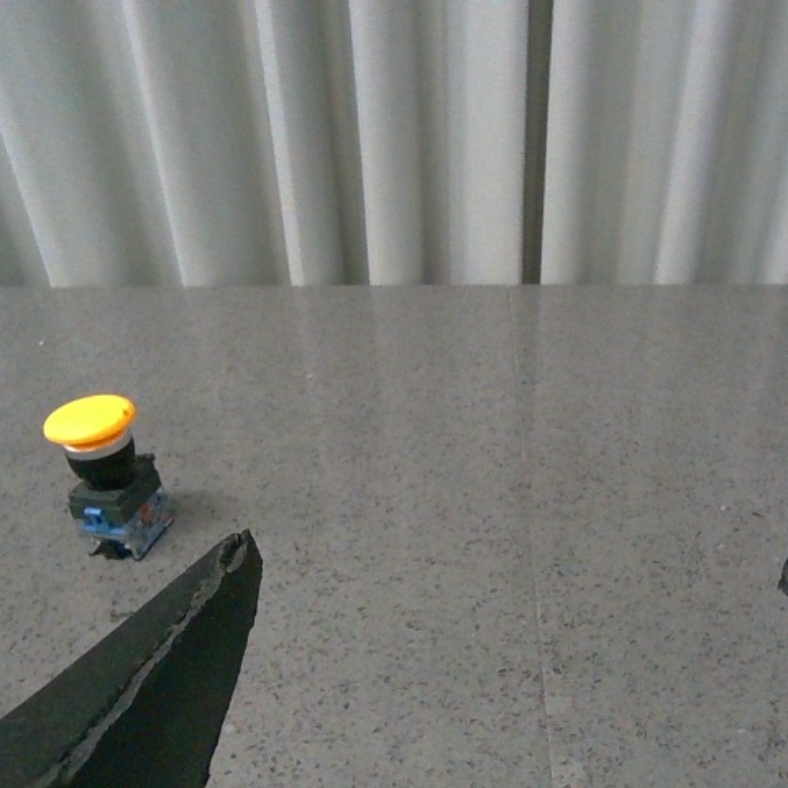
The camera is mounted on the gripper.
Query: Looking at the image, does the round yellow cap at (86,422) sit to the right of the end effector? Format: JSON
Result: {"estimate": false}
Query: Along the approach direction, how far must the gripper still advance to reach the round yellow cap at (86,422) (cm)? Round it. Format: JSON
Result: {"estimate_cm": 17}
